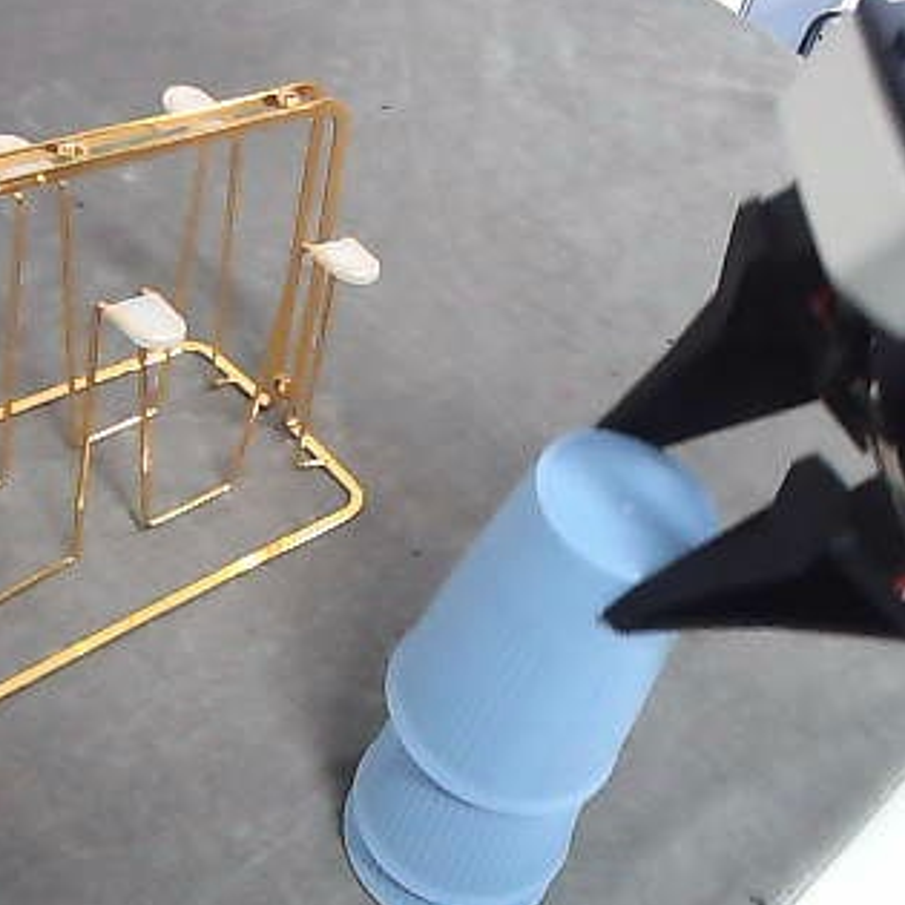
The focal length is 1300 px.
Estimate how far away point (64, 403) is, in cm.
60.0
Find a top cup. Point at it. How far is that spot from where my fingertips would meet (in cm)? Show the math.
Where the fingertips would meet: at (483, 874), depth: about 12.3 cm
Top cup: at (535, 636), depth: about 36.4 cm
Ahead = object depth - fingertip depth = 36.4 - 12.3 = 24.1 cm
Right of the fingertips: about 1.7 cm
Down from the fingertips: about -0.9 cm
Distance = sqrt(ahead^2 + right^2 + down^2) = sqrt(24.1^2 + 1.7^2 + (-0.9)^2) = 24.2 cm
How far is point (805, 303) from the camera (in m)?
0.35
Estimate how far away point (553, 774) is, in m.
0.40
